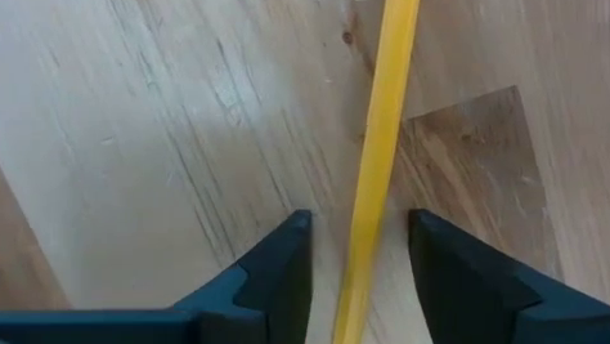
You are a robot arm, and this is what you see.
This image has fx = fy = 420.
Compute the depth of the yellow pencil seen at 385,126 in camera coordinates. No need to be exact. ~9 cm
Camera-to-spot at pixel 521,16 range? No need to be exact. ~9 cm
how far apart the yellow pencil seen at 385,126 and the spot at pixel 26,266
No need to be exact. ~9 cm
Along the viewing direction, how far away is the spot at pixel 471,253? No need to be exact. ~8 cm
